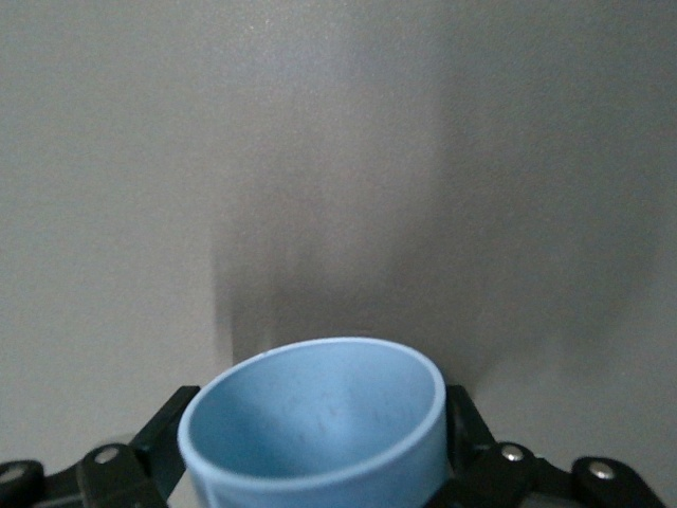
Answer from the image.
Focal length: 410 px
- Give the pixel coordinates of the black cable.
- I'd need a view that shows the black cable, and this one doesn't.
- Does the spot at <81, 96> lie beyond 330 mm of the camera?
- no
